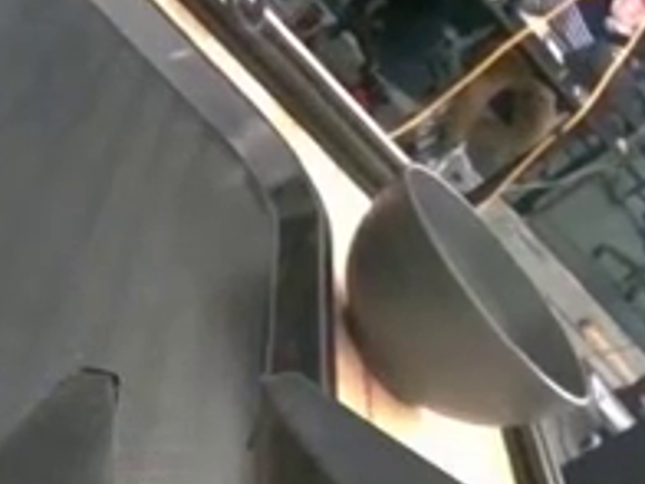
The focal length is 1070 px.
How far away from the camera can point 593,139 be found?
3516 mm

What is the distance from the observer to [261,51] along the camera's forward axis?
776 mm

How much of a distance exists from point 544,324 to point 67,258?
349 millimetres

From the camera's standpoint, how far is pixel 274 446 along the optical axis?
9.6cm

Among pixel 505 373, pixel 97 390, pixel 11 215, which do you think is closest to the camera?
pixel 97 390

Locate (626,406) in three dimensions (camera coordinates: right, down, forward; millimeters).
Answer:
(955, 535, 3704)

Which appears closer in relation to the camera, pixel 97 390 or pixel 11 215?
pixel 97 390

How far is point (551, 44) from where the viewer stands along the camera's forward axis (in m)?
3.389

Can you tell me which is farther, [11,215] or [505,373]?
[505,373]

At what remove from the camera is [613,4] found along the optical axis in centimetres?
331.2

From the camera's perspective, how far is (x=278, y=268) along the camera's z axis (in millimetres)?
555

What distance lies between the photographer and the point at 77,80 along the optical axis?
1.627ft

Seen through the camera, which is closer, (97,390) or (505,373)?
(97,390)

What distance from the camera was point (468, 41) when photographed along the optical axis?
344.2cm

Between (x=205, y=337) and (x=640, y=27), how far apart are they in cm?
309.7

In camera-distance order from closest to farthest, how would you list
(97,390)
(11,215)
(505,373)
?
(97,390)
(11,215)
(505,373)

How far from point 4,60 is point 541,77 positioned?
312.4 cm

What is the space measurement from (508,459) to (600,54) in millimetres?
2893

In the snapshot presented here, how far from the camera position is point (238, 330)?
47.4 centimetres

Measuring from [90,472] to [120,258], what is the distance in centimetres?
35.0

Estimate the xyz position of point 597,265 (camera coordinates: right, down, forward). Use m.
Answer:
(0.856, 0.076, 3.678)

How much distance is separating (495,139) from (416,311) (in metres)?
3.064

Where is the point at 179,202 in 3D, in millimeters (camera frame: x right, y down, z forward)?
(-69, -19, 507)
